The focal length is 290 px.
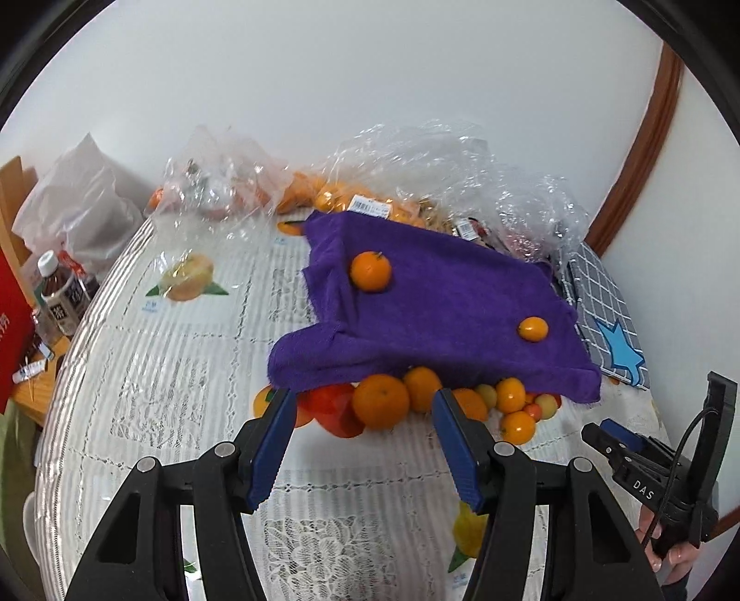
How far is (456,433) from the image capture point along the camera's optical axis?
8.1cm

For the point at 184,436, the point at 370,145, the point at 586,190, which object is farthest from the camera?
the point at 586,190

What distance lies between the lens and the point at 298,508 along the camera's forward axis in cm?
15.0

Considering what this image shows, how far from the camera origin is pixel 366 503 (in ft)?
0.54

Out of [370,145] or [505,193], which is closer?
[370,145]

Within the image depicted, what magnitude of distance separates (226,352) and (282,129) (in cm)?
36.2

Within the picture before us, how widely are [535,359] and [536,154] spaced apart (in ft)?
1.43

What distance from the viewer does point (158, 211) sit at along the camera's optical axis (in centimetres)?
21.6

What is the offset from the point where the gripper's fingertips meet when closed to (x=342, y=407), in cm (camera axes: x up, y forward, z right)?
(-3.1, 7.8, -1.7)

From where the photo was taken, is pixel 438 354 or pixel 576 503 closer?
pixel 576 503

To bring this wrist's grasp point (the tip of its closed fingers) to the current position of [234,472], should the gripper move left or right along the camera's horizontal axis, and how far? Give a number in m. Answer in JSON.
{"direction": "left", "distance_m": 0.036}

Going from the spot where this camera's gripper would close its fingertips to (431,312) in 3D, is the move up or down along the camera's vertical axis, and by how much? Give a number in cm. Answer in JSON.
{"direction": "up", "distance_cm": 4.4}

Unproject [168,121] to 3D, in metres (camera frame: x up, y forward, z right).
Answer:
(0.335, 0.301, -0.331)

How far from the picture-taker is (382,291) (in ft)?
0.99

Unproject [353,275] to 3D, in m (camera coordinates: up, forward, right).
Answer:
(0.045, 0.281, -0.011)

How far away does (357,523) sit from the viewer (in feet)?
0.50

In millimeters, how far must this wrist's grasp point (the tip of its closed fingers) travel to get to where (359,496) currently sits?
91

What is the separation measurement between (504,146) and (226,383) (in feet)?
1.91

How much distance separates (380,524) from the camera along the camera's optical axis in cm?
15.5

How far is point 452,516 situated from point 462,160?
0.49m

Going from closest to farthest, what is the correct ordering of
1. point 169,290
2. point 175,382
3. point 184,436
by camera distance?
point 184,436
point 175,382
point 169,290

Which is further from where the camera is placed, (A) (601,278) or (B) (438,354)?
(A) (601,278)

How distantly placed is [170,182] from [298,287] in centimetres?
19.7

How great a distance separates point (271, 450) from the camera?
0.08 m

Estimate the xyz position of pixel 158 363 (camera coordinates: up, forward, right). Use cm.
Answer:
(-3.5, 18.4, -16.7)

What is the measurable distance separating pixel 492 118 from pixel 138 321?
0.60 metres

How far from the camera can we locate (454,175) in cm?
41.1
